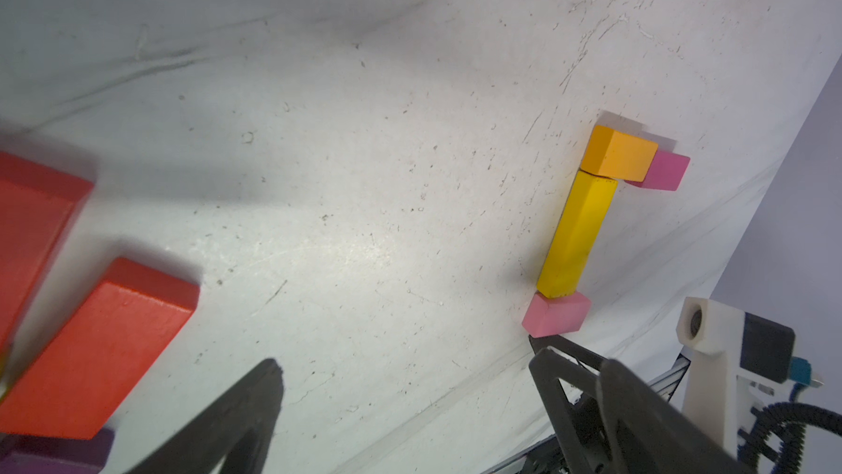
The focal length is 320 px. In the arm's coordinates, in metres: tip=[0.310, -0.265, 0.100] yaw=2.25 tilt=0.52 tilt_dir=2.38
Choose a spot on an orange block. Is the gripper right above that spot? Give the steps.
Orange block: pixel (103, 328)
Going straight down, the gripper lands at: (363, 246)
Gap right in the image ≈ -0.091 m
Gap up in the image ≈ 0.005 m (measured in the arm's xy plane; from this camera angle, the point appears below the landing spot)
Image right, in the arm's axes = (cos(yaw), sin(yaw)) = (cos(2.25), sin(2.25)) = (-0.628, 0.778)
Image up, in the arm's axes = (-sin(yaw), cos(yaw)) = (-0.778, -0.628)
Move = gap right × image right + gap up × image up = -0.091 × (-0.628, 0.778) + 0.005 × (-0.778, -0.628) = (0.053, -0.074) m
Target = tip + move = (0.310, -0.265) + (0.053, -0.074) = (0.363, -0.339) m
Length of the move = √(0.053² + (-0.074)²) = 0.091 m
Lined up (within 0.02 m)? 0.091 ≥ 0.02, so no
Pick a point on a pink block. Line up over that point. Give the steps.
Pink block: pixel (556, 316)
Going straight down, the gripper lands at: (363, 246)
Gap right in the image ≈ 0.140 m
Gap up in the image ≈ -0.094 m
Image right, in the arm's axes = (cos(yaw), sin(yaw)) = (cos(2.25), sin(2.25)) = (-0.628, 0.778)
Image up, in the arm's axes = (-sin(yaw), cos(yaw)) = (-0.778, -0.628)
Move = gap right × image right + gap up × image up = 0.140 × (-0.628, 0.778) + (-0.094) × (-0.778, -0.628) = (-0.015, 0.168) m
Target = tip + move = (0.310, -0.265) + (-0.015, 0.168) = (0.295, -0.097) m
Length of the move = √((-0.015)² + 0.168²) = 0.169 m
Lined up before moving (within 0.02 m)? 0.169 ≥ 0.02, so no
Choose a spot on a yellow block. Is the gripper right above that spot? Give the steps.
Yellow block: pixel (590, 196)
Going straight down, the gripper lands at: (363, 246)
Gap right in the image ≈ 0.152 m
Gap up in the image ≈ 0.001 m
Image right, in the arm's axes = (cos(yaw), sin(yaw)) = (cos(2.25), sin(2.25)) = (-0.628, 0.778)
Image up, in the arm's axes = (-sin(yaw), cos(yaw)) = (-0.778, -0.628)
Move = gap right × image right + gap up × image up = 0.152 × (-0.628, 0.778) + 0.001 × (-0.778, -0.628) = (-0.096, 0.118) m
Target = tip + move = (0.310, -0.265) + (-0.096, 0.118) = (0.214, -0.147) m
Length of the move = √((-0.096)² + 0.118²) = 0.152 m
Lined up (within 0.02 m)? 0.152 ≥ 0.02, so no
